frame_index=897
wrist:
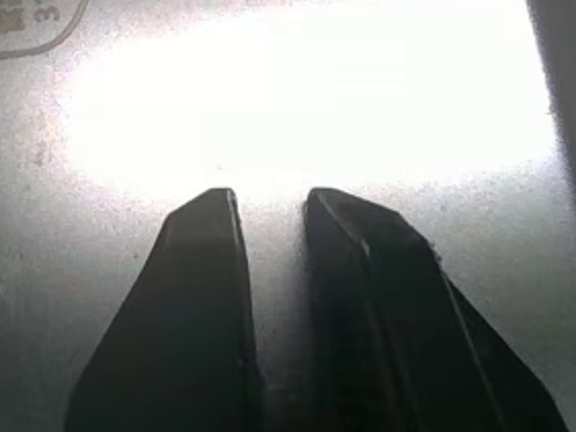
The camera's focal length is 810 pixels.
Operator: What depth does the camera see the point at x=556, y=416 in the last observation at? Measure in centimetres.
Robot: About 6.9 centimetres from the camera.
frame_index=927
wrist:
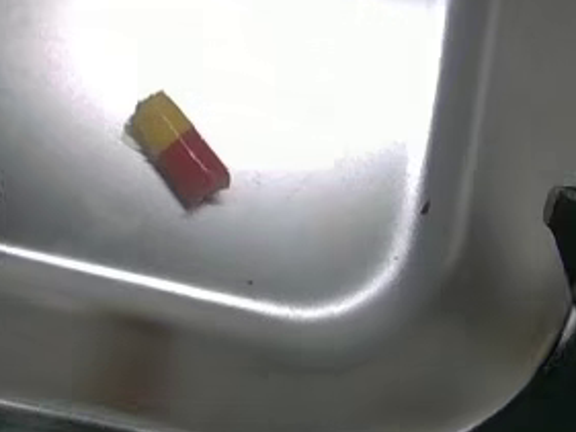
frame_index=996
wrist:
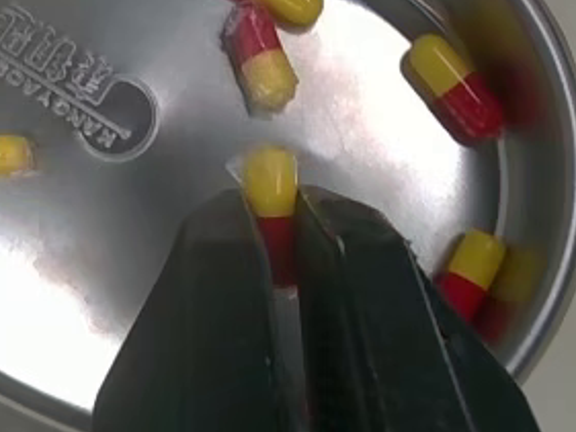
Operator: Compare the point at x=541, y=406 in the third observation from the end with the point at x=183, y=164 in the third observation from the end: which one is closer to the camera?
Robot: The point at x=541, y=406 in the third observation from the end is nearer.
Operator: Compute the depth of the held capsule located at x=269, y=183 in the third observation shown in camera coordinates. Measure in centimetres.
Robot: The depth is 11.3 centimetres.
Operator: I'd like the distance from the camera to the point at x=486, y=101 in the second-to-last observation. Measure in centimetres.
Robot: About 13.3 centimetres.
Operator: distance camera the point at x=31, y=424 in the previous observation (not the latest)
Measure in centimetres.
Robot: That's 9.5 centimetres.
